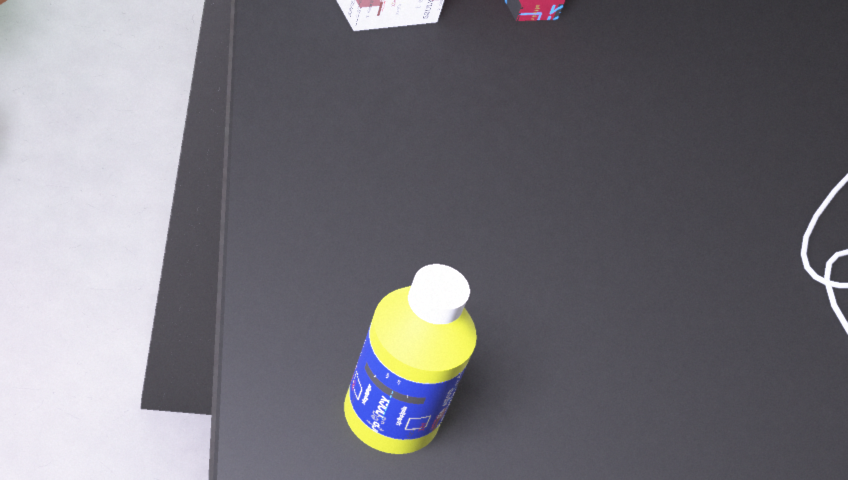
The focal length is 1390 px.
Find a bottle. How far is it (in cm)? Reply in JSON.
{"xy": [411, 362], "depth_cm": 73.6}
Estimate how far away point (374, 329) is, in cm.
74.8
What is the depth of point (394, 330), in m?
0.738
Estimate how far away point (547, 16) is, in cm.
109.7
